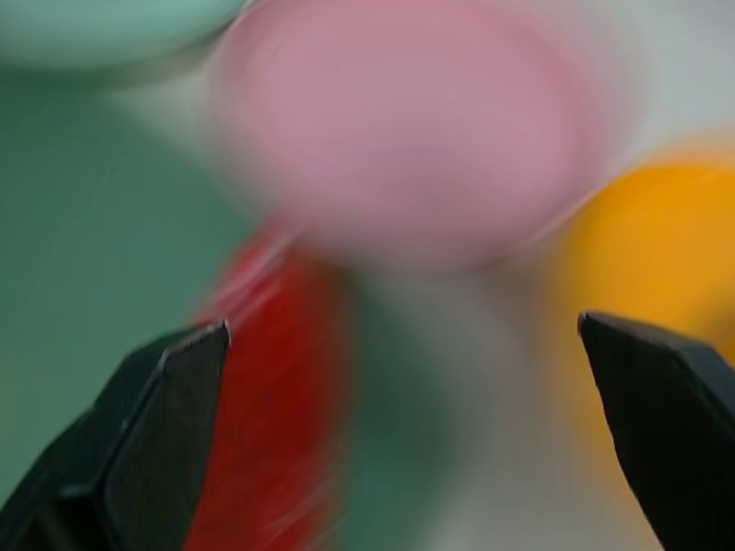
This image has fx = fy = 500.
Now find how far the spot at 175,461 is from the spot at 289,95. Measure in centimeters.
Roughly 20.9 centimeters.
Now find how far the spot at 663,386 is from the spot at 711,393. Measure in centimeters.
Roughly 0.9 centimeters.
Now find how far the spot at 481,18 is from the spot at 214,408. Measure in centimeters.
Roughly 26.7 centimeters.
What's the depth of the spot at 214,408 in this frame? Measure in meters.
Roughly 0.091 meters.
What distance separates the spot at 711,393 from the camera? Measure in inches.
Roughly 2.6 inches.
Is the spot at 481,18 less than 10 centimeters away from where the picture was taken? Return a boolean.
False
